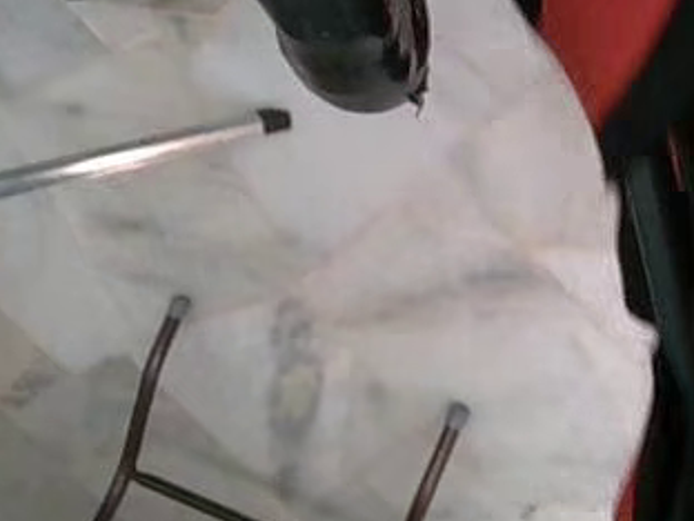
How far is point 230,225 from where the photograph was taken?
3.688ft

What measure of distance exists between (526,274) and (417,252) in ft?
0.43

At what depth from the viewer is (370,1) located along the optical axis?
2.86 inches

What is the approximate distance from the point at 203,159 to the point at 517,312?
16.26 inches

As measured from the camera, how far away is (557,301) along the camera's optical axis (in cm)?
98.7

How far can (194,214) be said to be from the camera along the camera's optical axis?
1.14 meters

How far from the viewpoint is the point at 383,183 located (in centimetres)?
100.0

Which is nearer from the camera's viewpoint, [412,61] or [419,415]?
[412,61]

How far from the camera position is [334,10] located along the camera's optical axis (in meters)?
0.07

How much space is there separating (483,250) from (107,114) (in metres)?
0.49

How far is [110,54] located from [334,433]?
22.39 inches

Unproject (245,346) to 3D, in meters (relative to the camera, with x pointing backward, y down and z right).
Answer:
(-1.224, 0.109, -0.130)

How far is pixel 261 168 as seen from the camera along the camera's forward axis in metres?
1.06

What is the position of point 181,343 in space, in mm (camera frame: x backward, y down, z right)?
(-1271, 109, -220)

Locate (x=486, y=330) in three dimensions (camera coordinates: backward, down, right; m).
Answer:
(-1.051, 0.081, 0.165)

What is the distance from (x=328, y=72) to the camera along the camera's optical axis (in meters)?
0.09

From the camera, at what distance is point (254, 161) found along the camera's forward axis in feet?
3.47

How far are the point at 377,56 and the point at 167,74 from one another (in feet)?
3.31

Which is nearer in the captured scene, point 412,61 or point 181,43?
point 412,61

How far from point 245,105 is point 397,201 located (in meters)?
0.20
